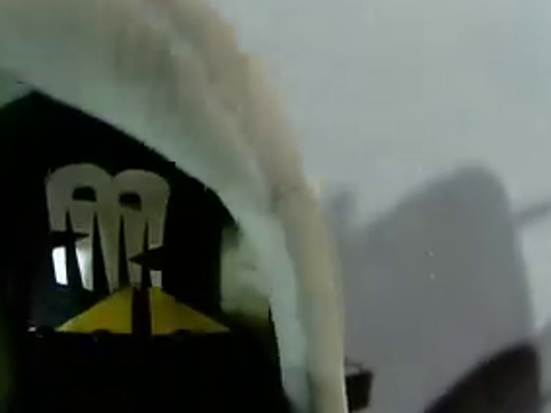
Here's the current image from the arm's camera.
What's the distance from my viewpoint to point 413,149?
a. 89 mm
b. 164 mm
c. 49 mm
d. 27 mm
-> b
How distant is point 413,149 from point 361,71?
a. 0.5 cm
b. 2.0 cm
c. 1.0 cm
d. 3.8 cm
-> d
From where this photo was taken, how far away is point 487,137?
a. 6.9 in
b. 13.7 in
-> a
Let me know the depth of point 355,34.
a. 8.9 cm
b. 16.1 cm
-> b
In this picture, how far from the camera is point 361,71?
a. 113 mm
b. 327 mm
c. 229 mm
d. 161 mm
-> d
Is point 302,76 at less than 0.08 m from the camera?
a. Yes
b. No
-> b
